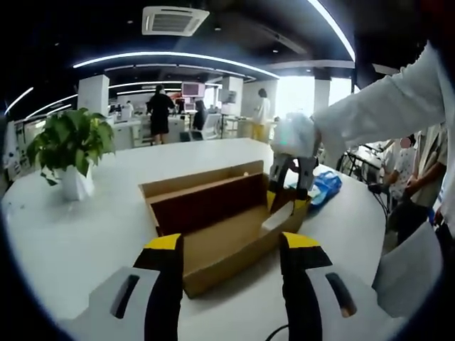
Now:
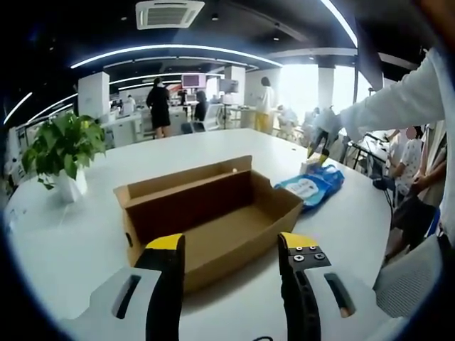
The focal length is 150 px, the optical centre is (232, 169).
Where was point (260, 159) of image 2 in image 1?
[266, 165]
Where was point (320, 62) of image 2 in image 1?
[316, 74]
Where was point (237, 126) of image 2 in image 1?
[234, 136]
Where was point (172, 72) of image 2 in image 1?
[171, 79]
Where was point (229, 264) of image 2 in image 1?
[257, 251]
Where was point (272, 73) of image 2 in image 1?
[269, 84]
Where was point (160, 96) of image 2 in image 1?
[160, 103]
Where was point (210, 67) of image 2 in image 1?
[208, 76]
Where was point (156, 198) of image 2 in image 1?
[181, 195]
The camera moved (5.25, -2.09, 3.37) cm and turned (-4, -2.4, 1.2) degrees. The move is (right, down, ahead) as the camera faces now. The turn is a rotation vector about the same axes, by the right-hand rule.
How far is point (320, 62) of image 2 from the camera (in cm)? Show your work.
Same point in image 1: (316, 74)
Lens distortion: too large to triangulate
Depth: about 325.0 cm
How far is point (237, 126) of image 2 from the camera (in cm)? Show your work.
Same point in image 1: (234, 136)
Lens distortion: small
Corrected for the turn = (234, 136) rotated by (4, 2.4, -1.2) degrees = (240, 125)
Shift in x = 240 - 237 = 3 px, too small to triangulate
Depth: about 470.2 cm
